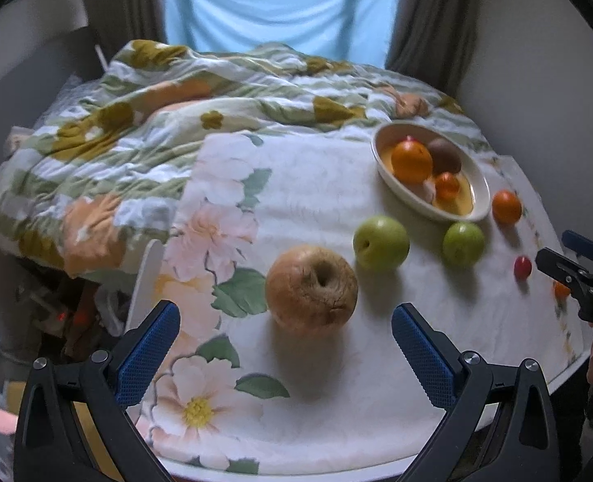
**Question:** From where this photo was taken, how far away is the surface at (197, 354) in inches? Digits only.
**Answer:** 7.4

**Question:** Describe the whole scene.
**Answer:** A table with a pale floral surface stands beside a bed covered by a patterned quilt, with grey curtains and a light blue covering behind it. Several fruits lie on the table, including a large brownish one and two green ones, and a white bowl holds a few more. Black gripper fingers with blue pads reach in from the lower edges.

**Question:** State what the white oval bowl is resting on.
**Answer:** The bowl is resting on a table with a pale, flower-printed surface.

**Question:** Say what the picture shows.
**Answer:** The picture shows a robot gripper over a floral table with assorted fruit and a bowl, next to a bed.

